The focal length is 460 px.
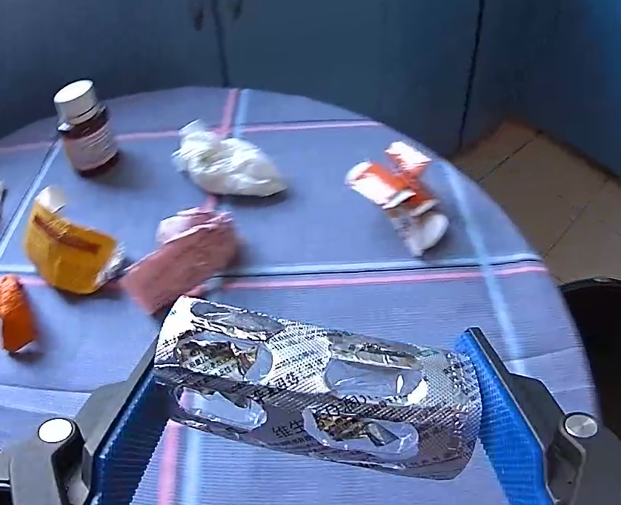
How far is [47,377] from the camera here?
8.55 inches

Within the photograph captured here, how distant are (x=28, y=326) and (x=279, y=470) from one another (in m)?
0.162

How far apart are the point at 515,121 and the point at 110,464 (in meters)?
1.667

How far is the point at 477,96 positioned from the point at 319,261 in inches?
44.83

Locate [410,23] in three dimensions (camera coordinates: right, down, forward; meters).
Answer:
(0.208, -0.474, 0.846)

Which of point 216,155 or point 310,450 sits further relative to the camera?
point 216,155

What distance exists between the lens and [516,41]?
1.174 m

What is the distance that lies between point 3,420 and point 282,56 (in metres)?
0.659

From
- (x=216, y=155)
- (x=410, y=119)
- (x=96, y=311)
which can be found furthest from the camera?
(x=410, y=119)

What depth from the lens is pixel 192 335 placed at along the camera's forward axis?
97 millimetres

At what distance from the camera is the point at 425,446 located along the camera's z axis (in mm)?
91

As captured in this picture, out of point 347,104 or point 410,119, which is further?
point 410,119

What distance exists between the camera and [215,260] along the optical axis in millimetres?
259

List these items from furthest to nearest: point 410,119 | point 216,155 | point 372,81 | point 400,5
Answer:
point 410,119 > point 372,81 > point 400,5 > point 216,155

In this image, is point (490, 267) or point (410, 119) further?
point (410, 119)

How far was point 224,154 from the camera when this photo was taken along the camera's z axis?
1.007 feet

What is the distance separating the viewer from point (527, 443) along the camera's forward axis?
7.1 centimetres

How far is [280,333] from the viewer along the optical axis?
3.97 inches

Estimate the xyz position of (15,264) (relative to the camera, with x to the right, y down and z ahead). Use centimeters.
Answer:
(-20.9, 1.2, 27.4)

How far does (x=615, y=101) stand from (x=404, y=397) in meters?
1.439

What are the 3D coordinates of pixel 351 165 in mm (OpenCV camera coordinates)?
(30, -64, 331)

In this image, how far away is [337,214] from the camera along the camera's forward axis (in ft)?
0.973

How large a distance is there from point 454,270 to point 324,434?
18.9 cm
